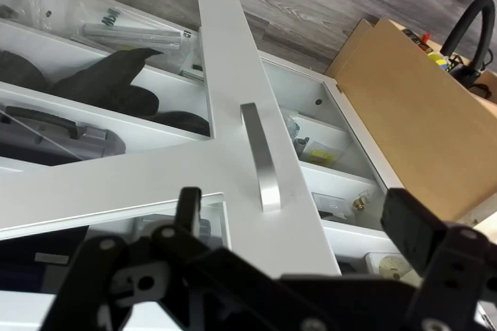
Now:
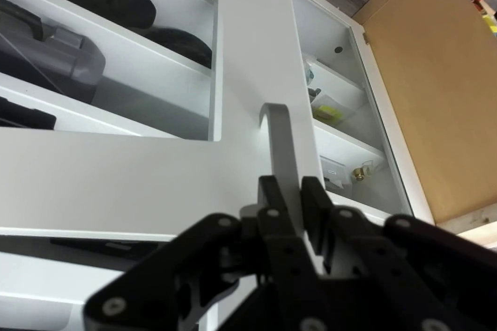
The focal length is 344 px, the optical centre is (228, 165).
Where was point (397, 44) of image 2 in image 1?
[366, 88]
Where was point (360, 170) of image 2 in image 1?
[359, 200]
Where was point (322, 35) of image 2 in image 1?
[301, 93]
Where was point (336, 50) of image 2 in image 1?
[316, 102]
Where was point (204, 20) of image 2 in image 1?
[198, 99]
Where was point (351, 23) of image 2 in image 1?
[324, 78]
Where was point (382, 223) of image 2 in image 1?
[391, 242]
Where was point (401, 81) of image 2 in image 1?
[377, 118]
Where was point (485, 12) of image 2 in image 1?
[431, 50]
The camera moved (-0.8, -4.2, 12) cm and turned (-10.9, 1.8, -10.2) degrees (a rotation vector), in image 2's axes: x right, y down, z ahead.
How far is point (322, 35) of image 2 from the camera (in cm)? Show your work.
Match in image 1: (301, 93)
Lens distortion: small
Without the rotation = (301, 93) rotated by (10.9, -1.8, 10.2) degrees = (312, 36)
Disparity in x = 312 - 322 = -10 px
Pixels from centre = 312 - 228 = 84 px
Depth = (focal length · move right - pixels from centre · move ahead) / disparity = (344 · (-0.8) - 84 · 12) / (-10) = (-275.2 - 1008) / (-10) = -1283.2 / (-10) = 128.3 cm
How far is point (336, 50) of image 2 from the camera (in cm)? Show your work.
Match in image 1: (316, 102)
Lens distortion: small
Without the rotation = (316, 102) rotated by (10.9, -1.8, 10.2) degrees = (325, 49)
Disparity in x = 325 - 336 = -11 px
Pixels from centre = 325 - 228 = 97 px
Depth = (focal length · move right - pixels from centre · move ahead) / disparity = (344 · (-0.8) - 97 · 12) / (-11) = (-275.2 - 1164) / (-11) = -1439.2 / (-11) = 130.8 cm
